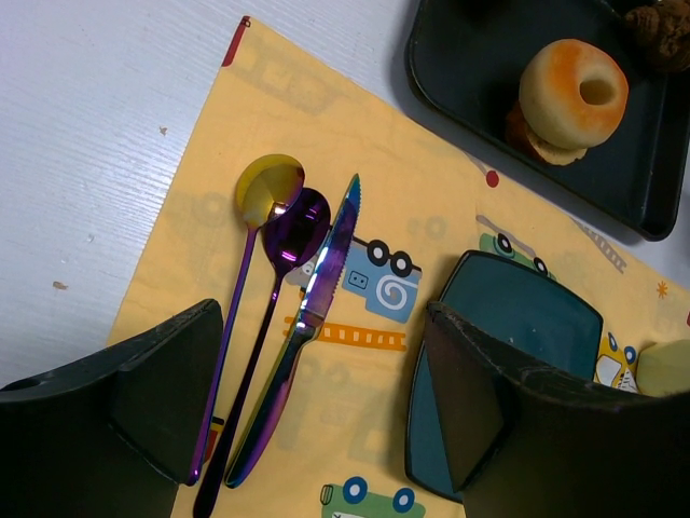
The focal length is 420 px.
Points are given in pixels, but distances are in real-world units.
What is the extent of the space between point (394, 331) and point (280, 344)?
85 millimetres

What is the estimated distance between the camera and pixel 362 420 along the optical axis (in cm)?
29.5

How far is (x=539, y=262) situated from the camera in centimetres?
37.0

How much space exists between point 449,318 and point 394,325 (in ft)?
0.614

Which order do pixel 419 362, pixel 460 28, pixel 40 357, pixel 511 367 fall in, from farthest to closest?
pixel 460 28
pixel 419 362
pixel 40 357
pixel 511 367

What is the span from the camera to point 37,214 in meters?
0.221

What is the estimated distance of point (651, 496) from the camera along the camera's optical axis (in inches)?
1.85

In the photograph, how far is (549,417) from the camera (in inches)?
2.44

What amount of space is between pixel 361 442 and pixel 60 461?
0.841 ft

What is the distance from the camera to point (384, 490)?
11.81 inches

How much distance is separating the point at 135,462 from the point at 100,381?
0.022 m

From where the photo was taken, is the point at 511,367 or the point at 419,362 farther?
the point at 419,362

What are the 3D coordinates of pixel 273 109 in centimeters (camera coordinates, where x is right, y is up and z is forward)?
(-4.2, 10.1, 27.7)

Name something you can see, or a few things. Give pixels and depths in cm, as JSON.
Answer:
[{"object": "gold spoon", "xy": [264, 186], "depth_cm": 25.8}, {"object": "knife", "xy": [302, 335], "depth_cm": 27.7}, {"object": "purple spoon", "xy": [283, 259], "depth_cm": 26.3}]

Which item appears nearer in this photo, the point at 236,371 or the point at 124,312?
the point at 124,312

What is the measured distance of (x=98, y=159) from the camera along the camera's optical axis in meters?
0.234

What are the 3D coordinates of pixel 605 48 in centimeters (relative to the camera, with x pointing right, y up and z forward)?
(27.5, 22.0, 42.8)

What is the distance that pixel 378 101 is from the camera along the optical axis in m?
0.311
